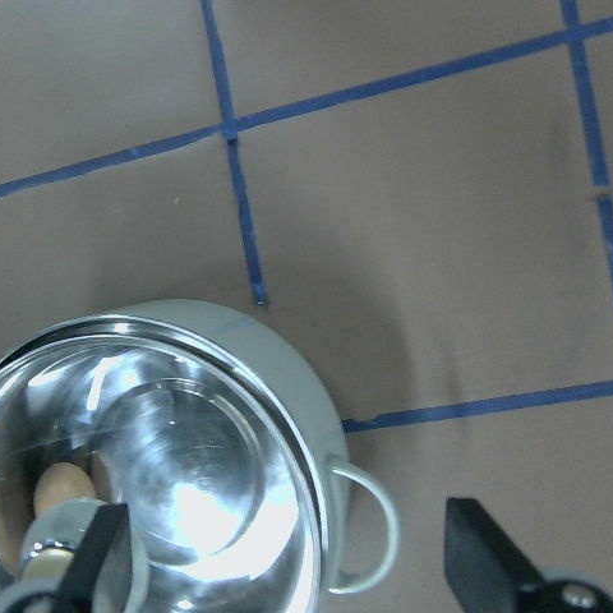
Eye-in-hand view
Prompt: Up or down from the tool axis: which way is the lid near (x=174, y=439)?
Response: The gripper should go down.

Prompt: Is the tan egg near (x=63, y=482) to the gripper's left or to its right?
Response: left

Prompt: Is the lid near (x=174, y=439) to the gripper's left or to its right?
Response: left

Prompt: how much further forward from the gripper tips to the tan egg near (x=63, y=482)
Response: Still 24.2cm.

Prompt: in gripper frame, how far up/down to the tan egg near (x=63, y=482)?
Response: Go 9.1cm down.

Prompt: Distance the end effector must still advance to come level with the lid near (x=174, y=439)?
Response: 26.6cm forward.

